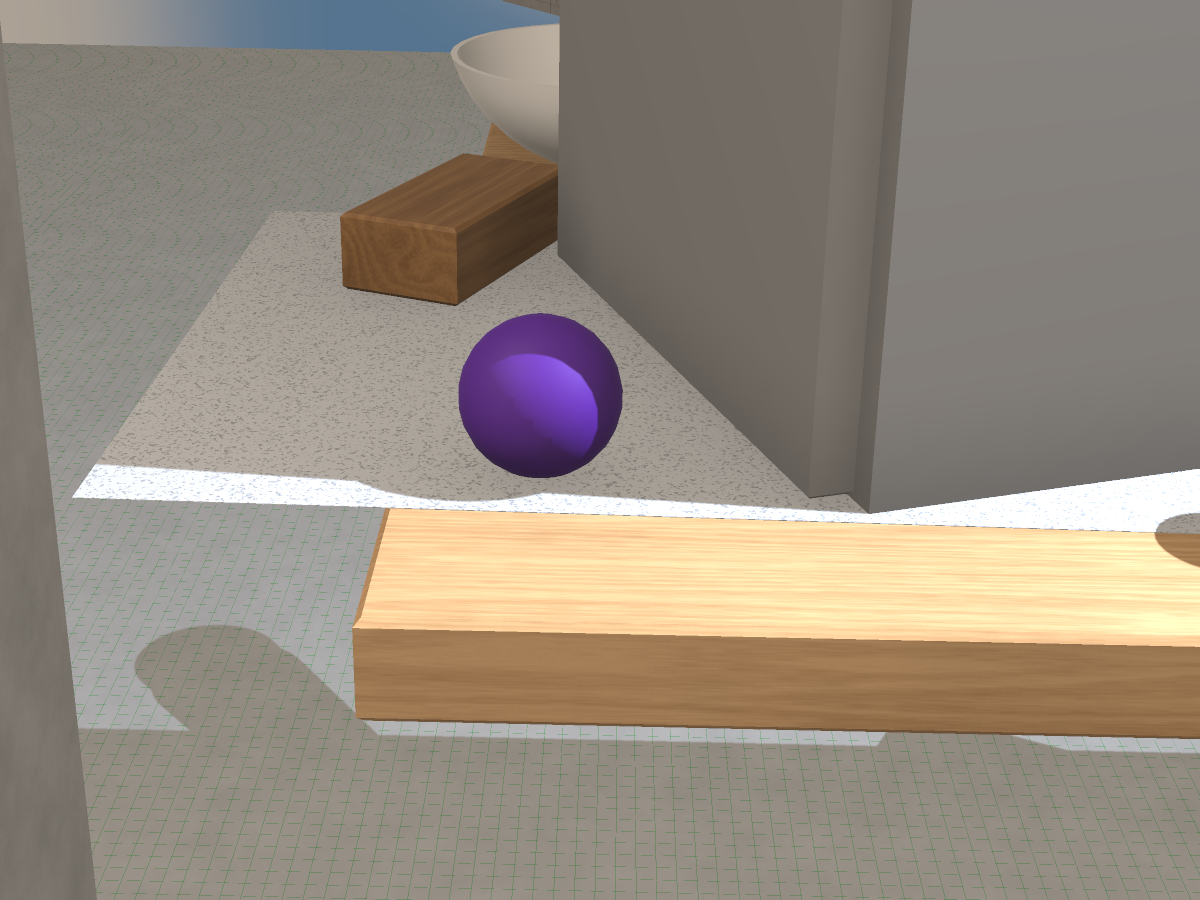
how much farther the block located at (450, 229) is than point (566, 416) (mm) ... 151
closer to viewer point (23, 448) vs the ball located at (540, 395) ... ball located at (540, 395)
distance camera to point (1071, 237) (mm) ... 503
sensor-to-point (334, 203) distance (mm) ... 3713
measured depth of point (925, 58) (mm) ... 467
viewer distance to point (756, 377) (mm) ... 544
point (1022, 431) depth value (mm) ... 523
